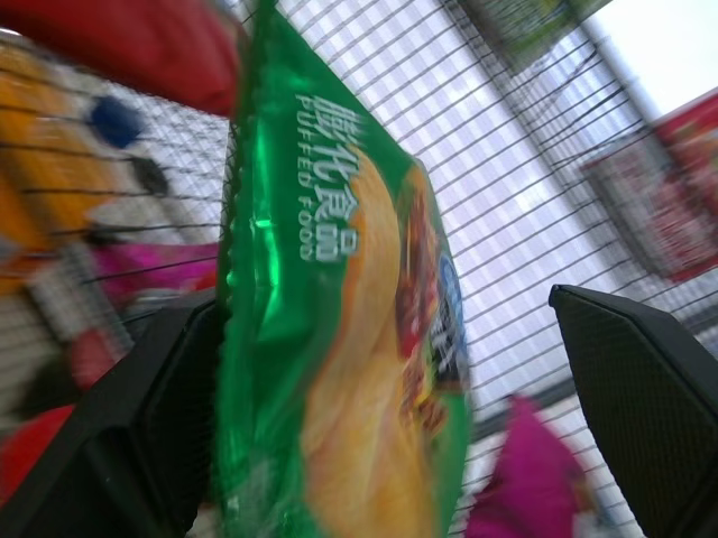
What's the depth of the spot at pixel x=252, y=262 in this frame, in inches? 2.5 inches.
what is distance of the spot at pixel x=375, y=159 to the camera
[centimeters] 9.1 centimeters.
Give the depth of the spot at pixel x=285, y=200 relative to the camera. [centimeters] 6.8 centimeters.
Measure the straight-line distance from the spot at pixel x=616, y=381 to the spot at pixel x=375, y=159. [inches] 2.4 inches.
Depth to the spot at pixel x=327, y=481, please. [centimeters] 7.5 centimeters.
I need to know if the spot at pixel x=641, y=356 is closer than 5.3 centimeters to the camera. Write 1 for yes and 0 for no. 0
